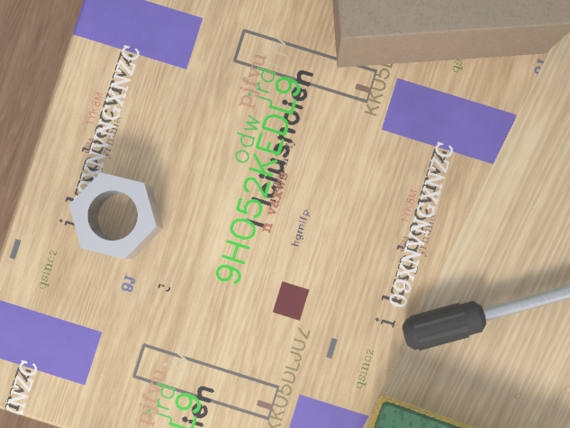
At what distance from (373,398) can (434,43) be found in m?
0.179

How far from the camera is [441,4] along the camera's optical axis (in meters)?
0.385

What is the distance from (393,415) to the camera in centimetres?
40.4

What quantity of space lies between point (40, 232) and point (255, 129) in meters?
0.122

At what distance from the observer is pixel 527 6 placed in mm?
384

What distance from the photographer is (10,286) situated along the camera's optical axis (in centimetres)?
44.2

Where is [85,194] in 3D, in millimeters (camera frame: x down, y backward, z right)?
(-10, -423, -98)

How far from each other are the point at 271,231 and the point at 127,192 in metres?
0.075

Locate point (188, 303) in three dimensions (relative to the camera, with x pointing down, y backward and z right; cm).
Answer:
(4.6, -43.9, -4.9)

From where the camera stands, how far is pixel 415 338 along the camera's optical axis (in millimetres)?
417

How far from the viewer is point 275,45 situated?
1.459ft

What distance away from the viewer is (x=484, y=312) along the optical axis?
42.1 cm

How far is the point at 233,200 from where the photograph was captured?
44.1cm

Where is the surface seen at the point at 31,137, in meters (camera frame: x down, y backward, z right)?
(-0.109, -1.222, -0.359)

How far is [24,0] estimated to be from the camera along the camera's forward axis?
123.4cm
